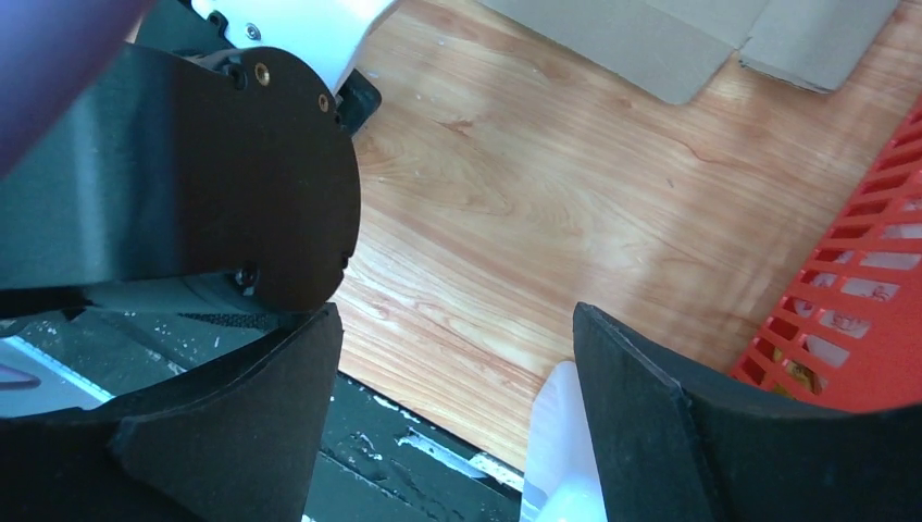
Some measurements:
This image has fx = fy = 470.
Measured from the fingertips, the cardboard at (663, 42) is 253 millimeters away.
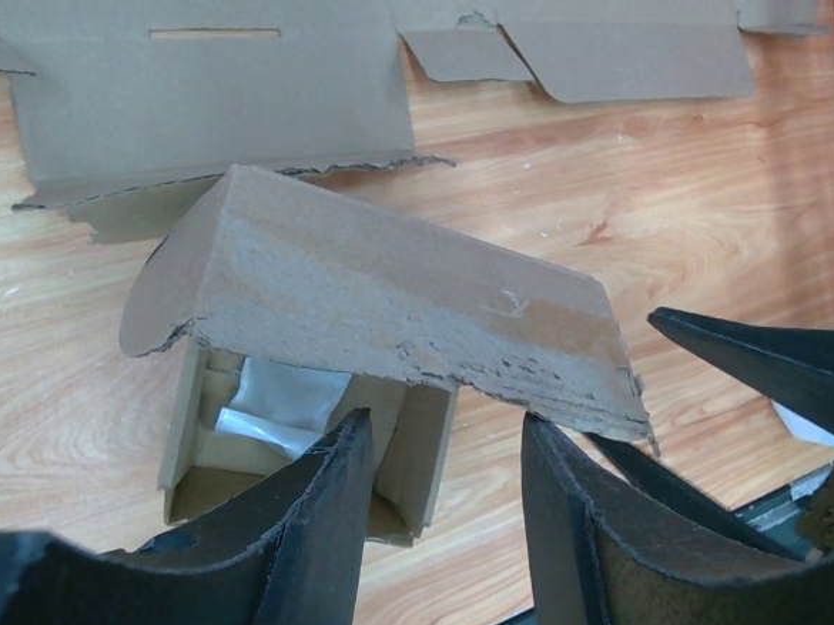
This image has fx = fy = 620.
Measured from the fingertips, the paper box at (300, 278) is 48 millimeters away.
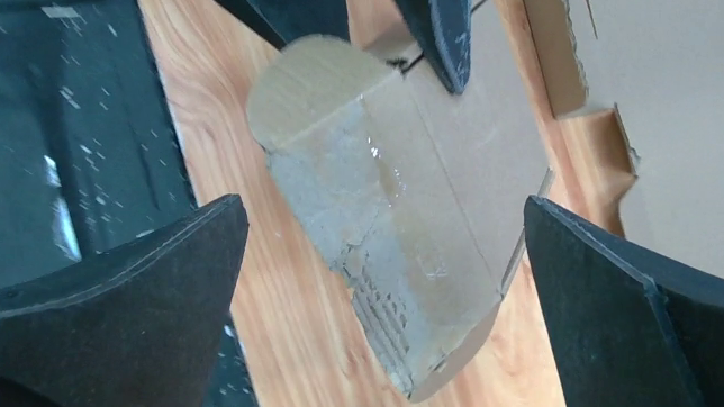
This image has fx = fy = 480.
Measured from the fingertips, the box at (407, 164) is 30 millimeters away.
